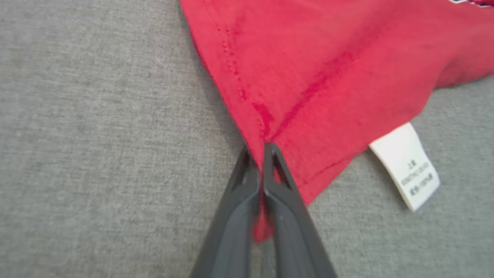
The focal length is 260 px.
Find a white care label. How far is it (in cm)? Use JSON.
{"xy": [396, 147], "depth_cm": 11.1}
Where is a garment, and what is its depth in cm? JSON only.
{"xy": [331, 47], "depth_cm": 13.3}
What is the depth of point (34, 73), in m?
0.097
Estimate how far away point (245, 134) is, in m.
0.097
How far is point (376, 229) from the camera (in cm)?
10.0
